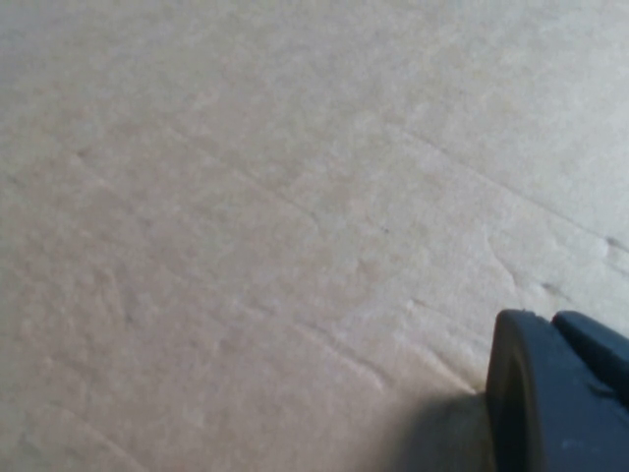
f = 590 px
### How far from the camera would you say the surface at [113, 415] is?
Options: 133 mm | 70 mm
133 mm

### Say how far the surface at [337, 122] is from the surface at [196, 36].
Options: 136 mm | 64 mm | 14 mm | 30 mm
64 mm

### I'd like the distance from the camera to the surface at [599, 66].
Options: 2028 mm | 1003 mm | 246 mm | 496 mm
246 mm

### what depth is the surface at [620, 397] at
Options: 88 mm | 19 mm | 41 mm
88 mm

